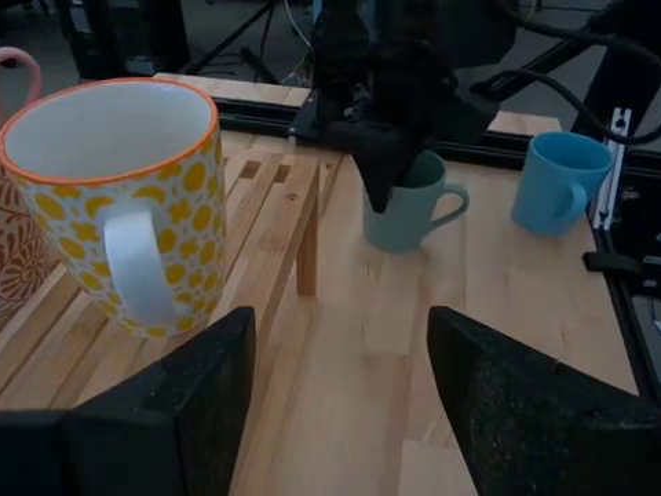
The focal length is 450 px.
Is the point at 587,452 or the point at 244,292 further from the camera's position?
the point at 244,292

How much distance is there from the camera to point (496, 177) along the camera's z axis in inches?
25.52

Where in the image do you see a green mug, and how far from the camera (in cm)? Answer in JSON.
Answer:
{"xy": [411, 211], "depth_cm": 47.7}

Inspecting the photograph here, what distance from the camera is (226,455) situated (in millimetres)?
82

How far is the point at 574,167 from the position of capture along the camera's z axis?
544 millimetres

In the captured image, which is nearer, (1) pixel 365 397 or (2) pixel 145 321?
(2) pixel 145 321

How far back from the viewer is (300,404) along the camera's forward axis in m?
0.38

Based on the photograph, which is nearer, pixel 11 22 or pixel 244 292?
pixel 244 292

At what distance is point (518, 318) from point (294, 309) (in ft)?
0.75

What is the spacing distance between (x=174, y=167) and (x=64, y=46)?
11.721ft

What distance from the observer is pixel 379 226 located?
505 mm

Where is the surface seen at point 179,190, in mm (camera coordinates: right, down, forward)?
(-57, -22, 165)

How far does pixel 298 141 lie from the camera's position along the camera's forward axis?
27.11 inches

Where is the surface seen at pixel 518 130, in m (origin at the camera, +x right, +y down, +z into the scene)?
(0.310, -0.195, 0.752)

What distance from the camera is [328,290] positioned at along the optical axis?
1.563 feet

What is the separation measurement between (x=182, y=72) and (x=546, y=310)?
2915 millimetres

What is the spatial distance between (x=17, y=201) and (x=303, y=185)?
0.18 metres

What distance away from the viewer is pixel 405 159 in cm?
40.7
